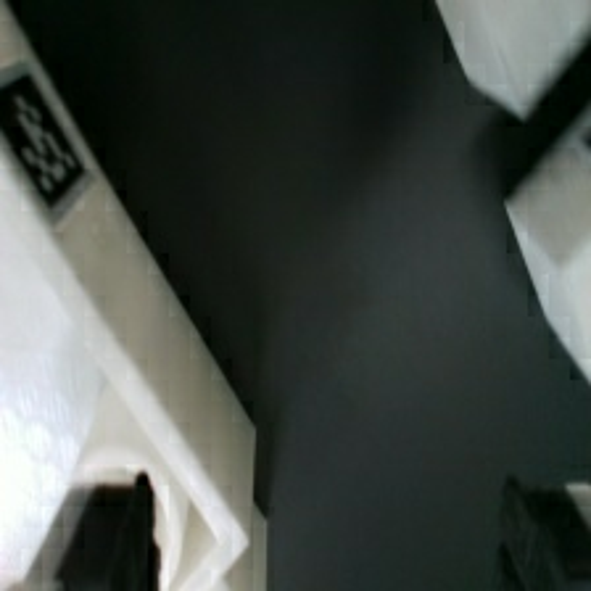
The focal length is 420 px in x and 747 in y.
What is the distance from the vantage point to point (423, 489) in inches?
6.25

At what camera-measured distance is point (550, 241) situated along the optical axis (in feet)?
0.373

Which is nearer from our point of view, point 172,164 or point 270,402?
point 172,164

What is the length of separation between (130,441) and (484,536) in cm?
13.3

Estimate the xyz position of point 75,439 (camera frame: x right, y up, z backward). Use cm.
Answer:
(-7.7, -2.9, -14.3)

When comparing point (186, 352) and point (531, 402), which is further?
point (531, 402)

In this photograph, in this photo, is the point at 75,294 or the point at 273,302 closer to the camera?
the point at 75,294

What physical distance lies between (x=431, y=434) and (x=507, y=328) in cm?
3.3

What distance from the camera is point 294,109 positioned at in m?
0.124

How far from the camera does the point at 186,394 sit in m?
0.120

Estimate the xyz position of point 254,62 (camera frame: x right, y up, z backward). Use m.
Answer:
(-0.013, 0.037, -0.120)

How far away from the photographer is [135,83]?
12.0 cm

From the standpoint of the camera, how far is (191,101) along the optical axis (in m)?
0.122

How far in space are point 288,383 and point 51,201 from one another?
7.8 centimetres

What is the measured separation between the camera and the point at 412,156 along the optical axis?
128 mm

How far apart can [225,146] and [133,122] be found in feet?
0.088

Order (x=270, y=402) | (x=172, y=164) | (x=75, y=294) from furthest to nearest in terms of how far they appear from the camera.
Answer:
1. (x=270, y=402)
2. (x=172, y=164)
3. (x=75, y=294)

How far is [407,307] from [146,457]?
0.285 ft

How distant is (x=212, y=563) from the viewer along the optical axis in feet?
0.402

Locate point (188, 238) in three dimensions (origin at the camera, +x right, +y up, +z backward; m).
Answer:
(-0.035, 0.009, -0.132)

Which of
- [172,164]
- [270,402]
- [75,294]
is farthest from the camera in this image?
[270,402]

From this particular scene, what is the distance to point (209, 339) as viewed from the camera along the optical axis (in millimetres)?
140
